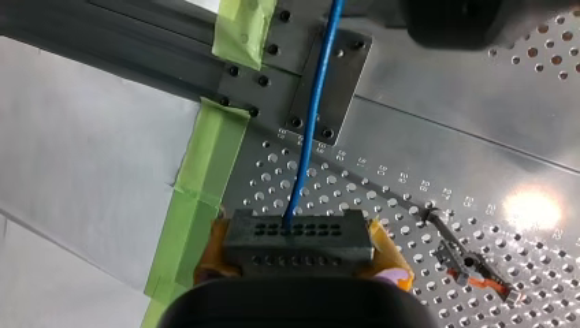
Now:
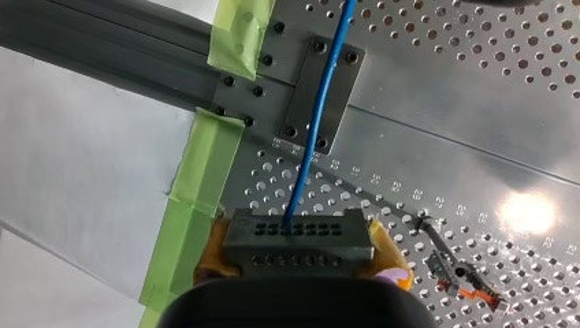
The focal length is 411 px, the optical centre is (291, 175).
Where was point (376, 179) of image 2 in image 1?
[383, 170]
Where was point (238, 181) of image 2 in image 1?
[243, 172]
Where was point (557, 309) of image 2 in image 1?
[566, 302]
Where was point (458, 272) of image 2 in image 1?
[467, 262]
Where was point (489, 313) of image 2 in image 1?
[496, 306]
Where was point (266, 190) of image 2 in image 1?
[271, 182]
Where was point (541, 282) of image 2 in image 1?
[549, 274]
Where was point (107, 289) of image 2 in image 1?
[112, 280]
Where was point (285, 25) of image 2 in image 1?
[290, 13]
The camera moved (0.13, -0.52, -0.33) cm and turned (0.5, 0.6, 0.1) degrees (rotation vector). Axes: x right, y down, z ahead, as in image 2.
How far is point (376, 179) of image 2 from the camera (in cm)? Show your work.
Match in image 1: (383, 170)
Lens distortion: small
Corrected for the turn = (383, 170) rotated by (-0.5, -0.6, -0.1) degrees = (378, 173)
Parallax in y = 173 − 179 = -6 px, too small to triangulate
Depth ≈ 38.3 cm
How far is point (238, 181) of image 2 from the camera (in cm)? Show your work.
Match in image 1: (243, 172)
Lens distortion: small
Corrected for the turn = (243, 172) rotated by (-0.5, -0.6, -0.1) degrees = (239, 176)
Parallax in y = 176 − 181 = -5 px, too small to triangulate
Depth ≈ 40.5 cm
